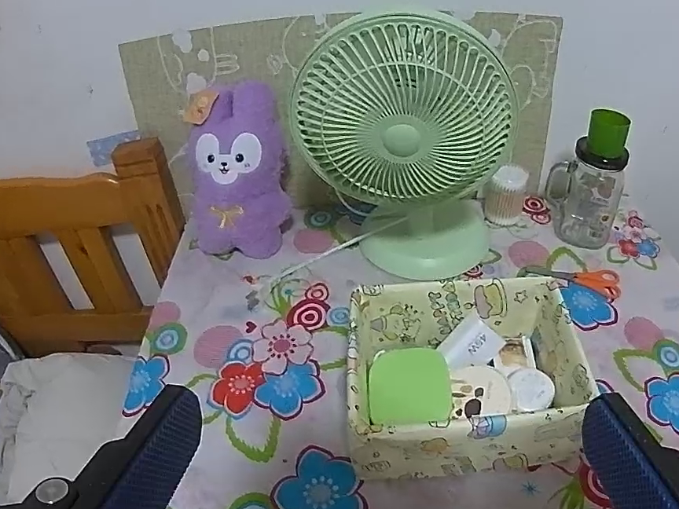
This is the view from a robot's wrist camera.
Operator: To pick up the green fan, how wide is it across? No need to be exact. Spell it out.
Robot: Twenty-two centimetres.
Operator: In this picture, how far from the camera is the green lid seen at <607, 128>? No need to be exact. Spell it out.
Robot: Fifty-four centimetres.
